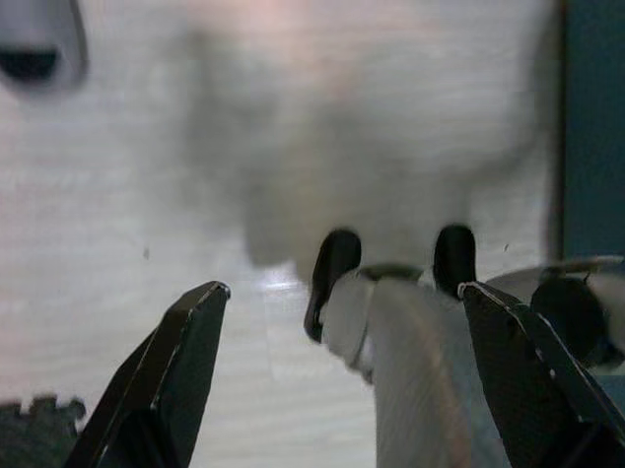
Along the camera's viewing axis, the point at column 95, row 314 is 24in out.
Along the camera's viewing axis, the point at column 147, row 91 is 22in out.
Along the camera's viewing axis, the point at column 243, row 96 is 22in out.
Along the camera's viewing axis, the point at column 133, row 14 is 21in out.
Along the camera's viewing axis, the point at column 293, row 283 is 25in out.
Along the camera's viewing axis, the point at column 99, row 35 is 21in out.
